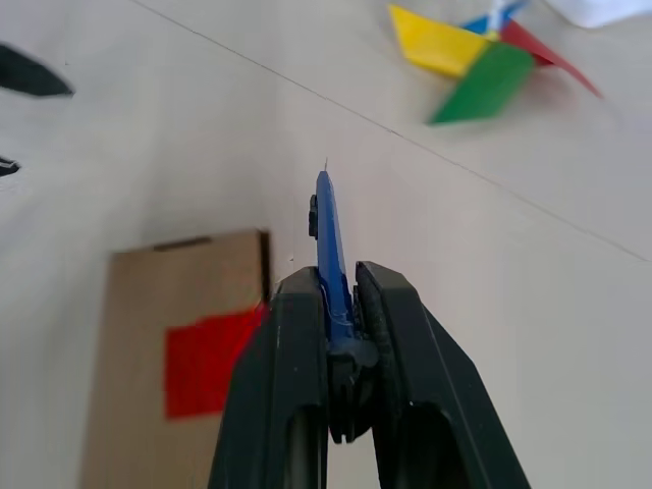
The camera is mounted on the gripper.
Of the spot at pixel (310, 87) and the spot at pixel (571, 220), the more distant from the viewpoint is the spot at pixel (310, 87).
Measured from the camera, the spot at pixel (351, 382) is 6.4 centimetres away.
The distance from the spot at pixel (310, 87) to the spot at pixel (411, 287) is 33.4 centimetres.
